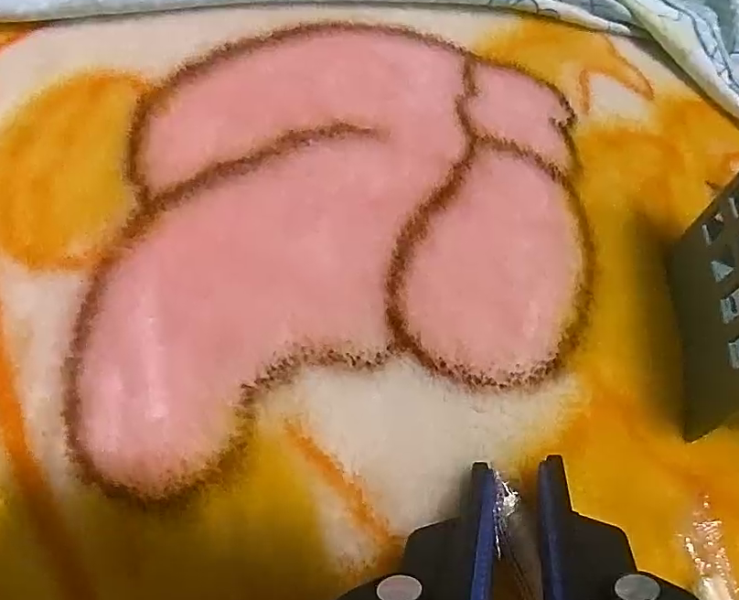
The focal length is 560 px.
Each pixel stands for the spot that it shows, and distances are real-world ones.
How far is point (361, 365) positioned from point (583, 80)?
160 mm

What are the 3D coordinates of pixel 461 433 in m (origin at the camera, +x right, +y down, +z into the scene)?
(0.020, 0.030, 0.123)

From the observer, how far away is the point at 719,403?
0.126m

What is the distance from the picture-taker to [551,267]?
0.502ft

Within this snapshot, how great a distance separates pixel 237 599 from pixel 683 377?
13.2 cm

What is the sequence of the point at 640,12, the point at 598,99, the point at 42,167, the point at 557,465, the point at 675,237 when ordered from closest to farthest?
the point at 557,465
the point at 42,167
the point at 675,237
the point at 598,99
the point at 640,12

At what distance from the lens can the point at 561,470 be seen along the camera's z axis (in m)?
0.111

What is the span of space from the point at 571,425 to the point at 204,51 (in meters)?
0.161

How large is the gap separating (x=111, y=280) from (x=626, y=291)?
0.464 ft

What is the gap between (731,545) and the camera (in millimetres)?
118

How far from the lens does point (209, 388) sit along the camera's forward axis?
0.118 m

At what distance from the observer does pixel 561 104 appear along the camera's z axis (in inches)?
7.68

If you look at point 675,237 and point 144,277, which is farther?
point 675,237

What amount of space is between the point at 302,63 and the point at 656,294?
0.137 m

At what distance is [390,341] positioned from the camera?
0.431ft

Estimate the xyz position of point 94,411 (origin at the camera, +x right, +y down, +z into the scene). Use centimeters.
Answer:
(-6.1, 2.2, 11.0)

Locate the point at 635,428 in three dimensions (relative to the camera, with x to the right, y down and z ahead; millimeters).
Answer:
(68, 33, 132)

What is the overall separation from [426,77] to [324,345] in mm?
108

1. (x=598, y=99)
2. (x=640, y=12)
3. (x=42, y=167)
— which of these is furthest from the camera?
(x=640, y=12)

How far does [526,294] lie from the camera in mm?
146

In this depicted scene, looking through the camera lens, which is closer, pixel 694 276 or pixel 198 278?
pixel 198 278

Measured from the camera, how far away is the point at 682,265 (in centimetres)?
16.0
